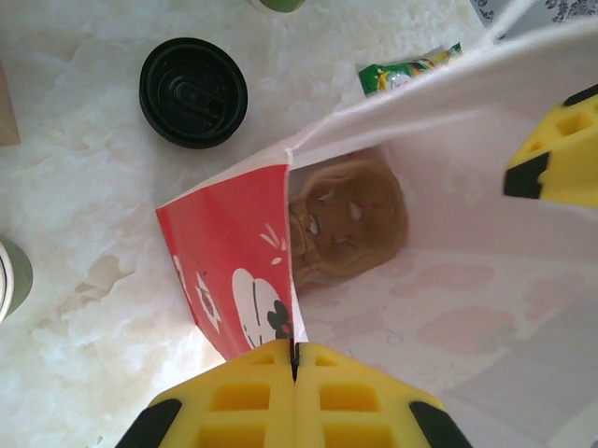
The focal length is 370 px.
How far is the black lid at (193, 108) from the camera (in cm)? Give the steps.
Physical size ~ 9.1 cm
Opposite edges: (193, 38), (193, 147)
Apparent size = 147 - 38 = 109 px
Distance = focal length * physical size / apparent size = 370 * 9.1 / 109 = 30.9 cm
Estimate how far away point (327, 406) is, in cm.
7.3
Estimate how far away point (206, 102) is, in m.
0.327
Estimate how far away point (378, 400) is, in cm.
6.6
